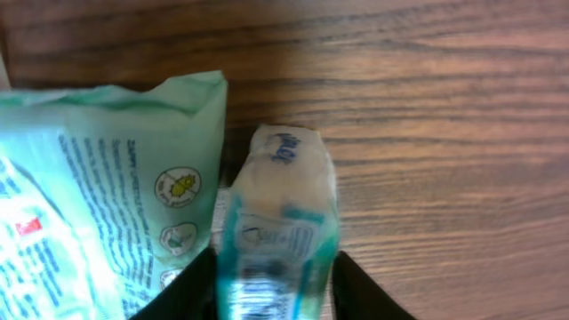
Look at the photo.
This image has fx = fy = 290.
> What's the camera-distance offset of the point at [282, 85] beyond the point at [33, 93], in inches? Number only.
1.3
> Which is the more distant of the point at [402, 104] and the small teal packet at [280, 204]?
point at [402, 104]
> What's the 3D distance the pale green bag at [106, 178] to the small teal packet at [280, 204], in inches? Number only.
1.8
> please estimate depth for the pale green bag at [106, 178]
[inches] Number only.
2.9
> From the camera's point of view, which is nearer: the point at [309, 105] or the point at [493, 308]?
point at [309, 105]
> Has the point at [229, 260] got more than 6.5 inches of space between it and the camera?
No
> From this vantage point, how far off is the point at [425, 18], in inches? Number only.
3.8
